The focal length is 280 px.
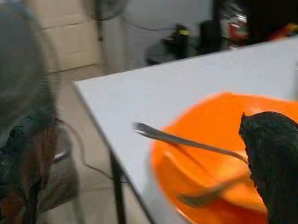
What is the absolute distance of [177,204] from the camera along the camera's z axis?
0.886 feet

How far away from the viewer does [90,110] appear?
0.506 metres

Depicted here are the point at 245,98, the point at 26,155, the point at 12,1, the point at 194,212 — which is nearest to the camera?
the point at 26,155

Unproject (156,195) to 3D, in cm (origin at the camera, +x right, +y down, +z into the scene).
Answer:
(0.8, 8.6, 30.0)

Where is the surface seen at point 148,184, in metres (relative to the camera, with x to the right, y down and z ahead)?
(-0.001, 0.080, 0.315)

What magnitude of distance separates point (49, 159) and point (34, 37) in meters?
0.700

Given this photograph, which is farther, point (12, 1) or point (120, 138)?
point (12, 1)

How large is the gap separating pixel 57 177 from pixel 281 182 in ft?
2.602

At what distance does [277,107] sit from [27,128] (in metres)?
0.322

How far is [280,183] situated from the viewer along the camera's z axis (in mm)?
80

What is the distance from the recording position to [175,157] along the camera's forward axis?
0.277 m

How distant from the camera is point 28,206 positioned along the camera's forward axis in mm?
72

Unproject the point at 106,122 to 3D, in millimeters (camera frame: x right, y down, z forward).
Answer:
(-70, 17, 460)

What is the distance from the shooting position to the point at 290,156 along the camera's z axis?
0.244ft

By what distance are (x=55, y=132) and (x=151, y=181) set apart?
0.241 meters

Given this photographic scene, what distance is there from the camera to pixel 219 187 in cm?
25.7

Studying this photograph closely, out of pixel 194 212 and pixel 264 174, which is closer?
pixel 264 174

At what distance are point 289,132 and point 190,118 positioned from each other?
0.246 m

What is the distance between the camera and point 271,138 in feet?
0.271

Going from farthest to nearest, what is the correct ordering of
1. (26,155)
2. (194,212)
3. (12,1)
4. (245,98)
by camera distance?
(12,1)
(245,98)
(194,212)
(26,155)

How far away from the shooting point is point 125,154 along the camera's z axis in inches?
14.69

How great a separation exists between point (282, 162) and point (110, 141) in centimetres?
34.3
